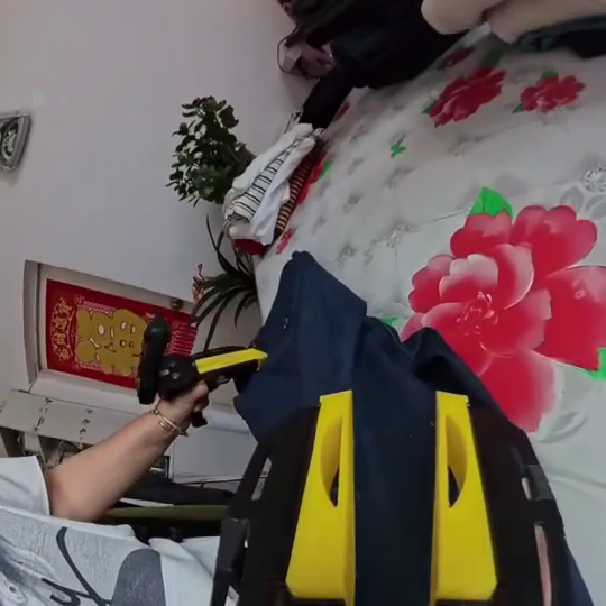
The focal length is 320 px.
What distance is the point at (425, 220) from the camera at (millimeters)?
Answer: 316
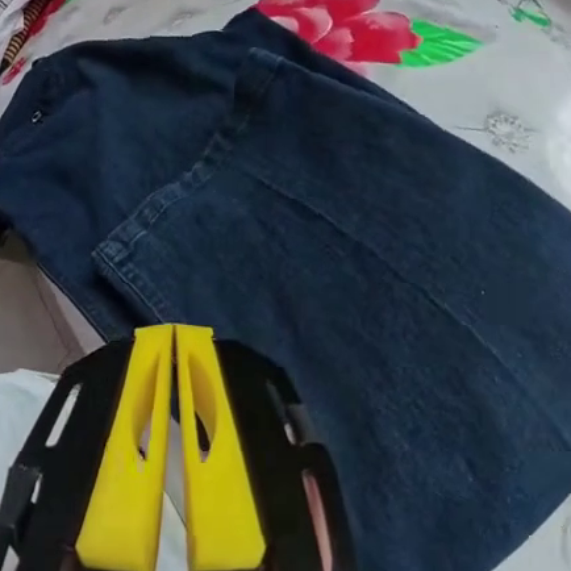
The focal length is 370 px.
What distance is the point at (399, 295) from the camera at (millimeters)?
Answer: 204
